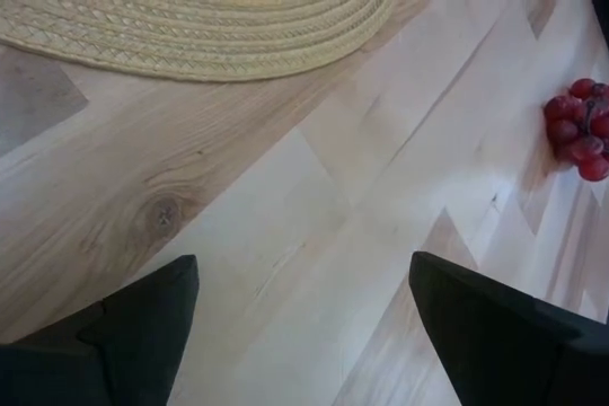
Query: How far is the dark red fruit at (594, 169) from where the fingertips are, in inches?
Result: Roughly 11.8 inches.
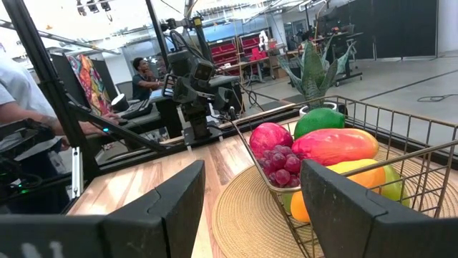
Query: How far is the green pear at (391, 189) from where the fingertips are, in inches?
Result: Roughly 10.9 inches.
